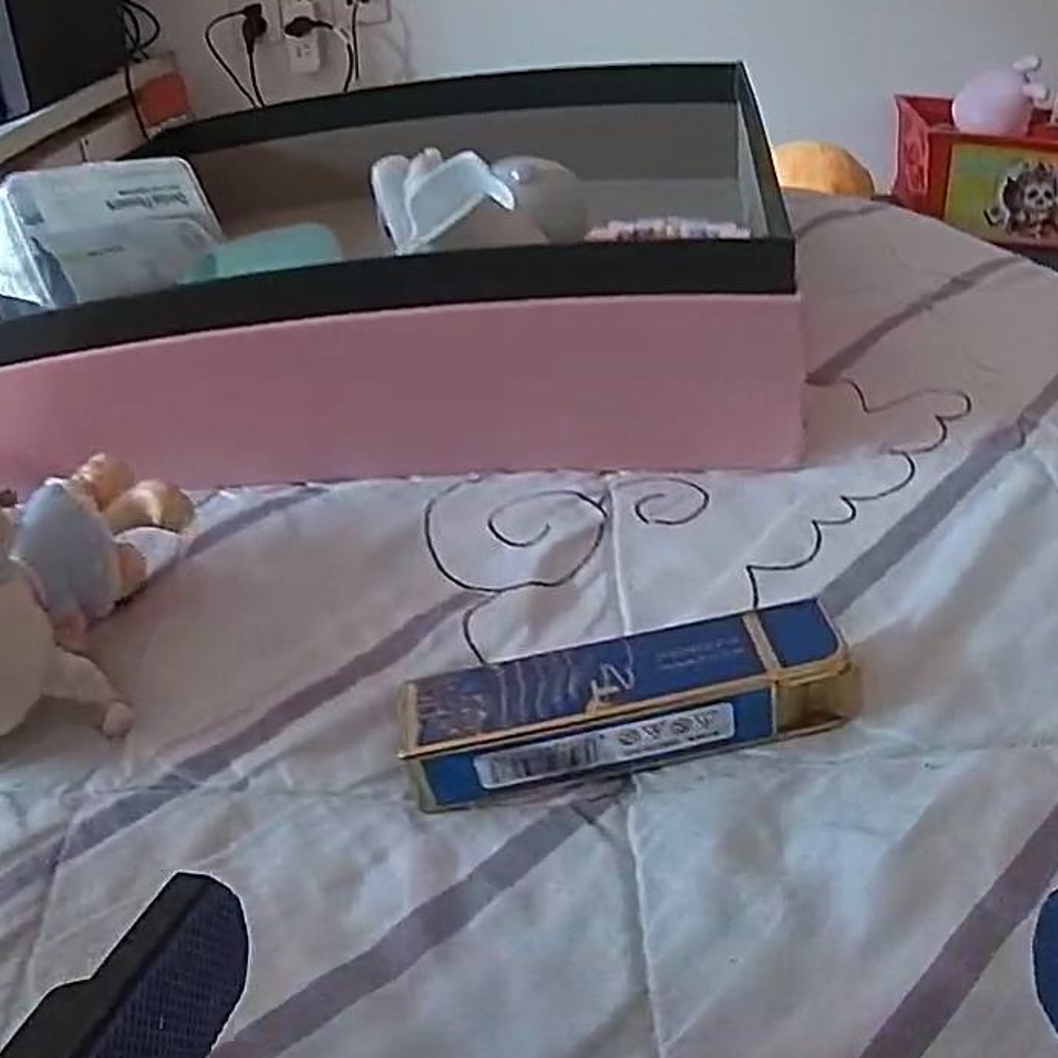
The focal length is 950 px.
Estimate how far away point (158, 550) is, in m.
0.221
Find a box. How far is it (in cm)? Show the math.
Position in the image: (773, 672)
Endpoints: (403, 750), (850, 657)
Apparent span = √((850 − 403)² + (750 − 657)²) = 457 px
Actual span ≈ 7.8 cm
Depth = focal length × actual span / apparent span = 950 × 7.8 / 457 = 16.2 cm
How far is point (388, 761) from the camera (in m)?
0.168
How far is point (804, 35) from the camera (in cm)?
114.3
